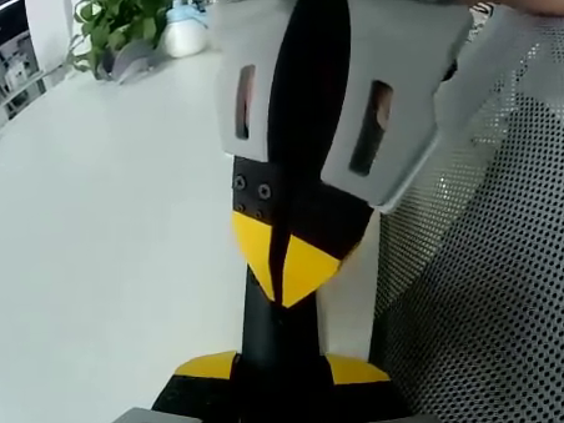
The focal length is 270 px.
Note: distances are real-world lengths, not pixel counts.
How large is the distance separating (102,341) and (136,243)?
0.249 ft

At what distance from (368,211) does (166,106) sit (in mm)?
337

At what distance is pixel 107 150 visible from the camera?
0.849 ft

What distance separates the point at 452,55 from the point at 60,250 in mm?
267

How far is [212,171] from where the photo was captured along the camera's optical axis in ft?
0.725

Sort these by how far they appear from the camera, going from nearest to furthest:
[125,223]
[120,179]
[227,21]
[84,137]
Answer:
1. [227,21]
2. [125,223]
3. [120,179]
4. [84,137]

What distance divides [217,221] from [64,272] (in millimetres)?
137

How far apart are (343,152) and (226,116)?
4.7 cm

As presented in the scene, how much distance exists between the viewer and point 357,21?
4.9 cm

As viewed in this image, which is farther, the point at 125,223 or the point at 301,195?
the point at 125,223

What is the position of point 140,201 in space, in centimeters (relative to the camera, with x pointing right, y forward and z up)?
(-11.9, 20.0, 0.9)

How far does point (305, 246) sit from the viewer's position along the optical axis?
106mm

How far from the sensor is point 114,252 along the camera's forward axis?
0.166m

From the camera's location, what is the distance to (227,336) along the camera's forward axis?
130mm

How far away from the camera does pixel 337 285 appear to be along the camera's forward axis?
0.488ft

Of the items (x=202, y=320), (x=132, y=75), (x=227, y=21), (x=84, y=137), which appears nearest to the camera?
(x=227, y=21)

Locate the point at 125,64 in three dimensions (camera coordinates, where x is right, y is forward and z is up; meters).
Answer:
(-0.320, 0.408, 0.305)

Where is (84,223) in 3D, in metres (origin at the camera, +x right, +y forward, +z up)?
(-0.174, 0.184, -0.009)

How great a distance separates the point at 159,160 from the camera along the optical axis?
238 mm

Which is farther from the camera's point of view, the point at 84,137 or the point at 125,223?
the point at 84,137

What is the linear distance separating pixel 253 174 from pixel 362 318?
0.098 metres

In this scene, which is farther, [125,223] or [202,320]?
[125,223]

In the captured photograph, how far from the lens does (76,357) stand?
110 millimetres
